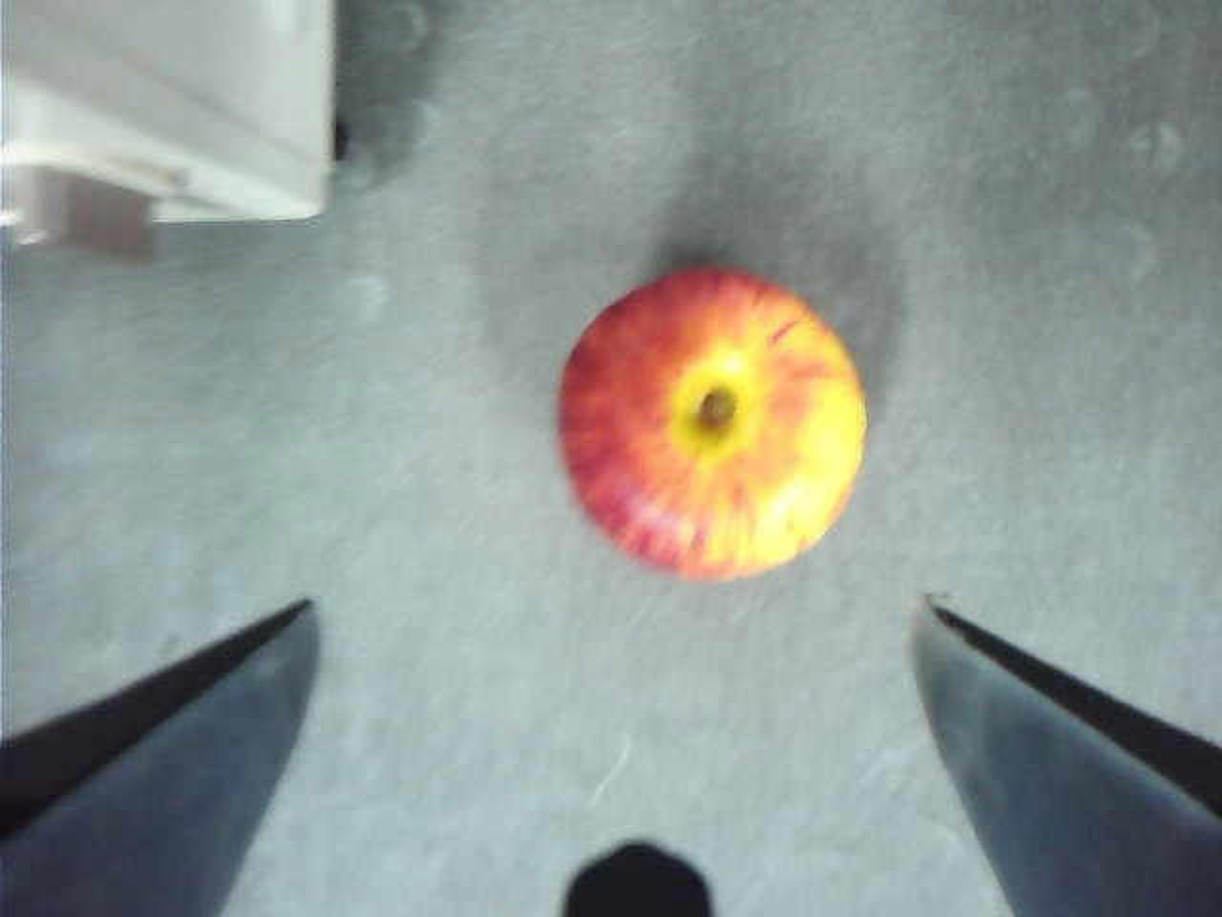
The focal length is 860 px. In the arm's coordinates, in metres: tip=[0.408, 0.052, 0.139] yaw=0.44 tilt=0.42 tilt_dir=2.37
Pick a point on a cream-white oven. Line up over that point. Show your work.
Cream-white oven: at (165, 106)
Where the gripper would land: (666, 576)
Error right in the picture ≈ -0.094 m
Error up in the picture ≈ 0.093 m
Picture right, in the arm's axes = (cos(yaw), sin(yaw)) = (cos(0.44), sin(0.44)) = (0.905, 0.426)
Picture up, in the arm's axes = (-sin(yaw), cos(yaw)) = (-0.426, 0.905)
Move = error right × picture right + error up × picture up = -0.094 × (0.905, 0.426) + 0.093 × (-0.426, 0.905) = (-0.125, 0.044) m
Goal = tip + move = (0.408, 0.052) + (-0.125, 0.044) = (0.283, 0.096) m
Length of the move = √((-0.125)² + 0.044²) = 0.133 m
Already lined up (within 0.02 m)? 0.133 ≥ 0.02, so no
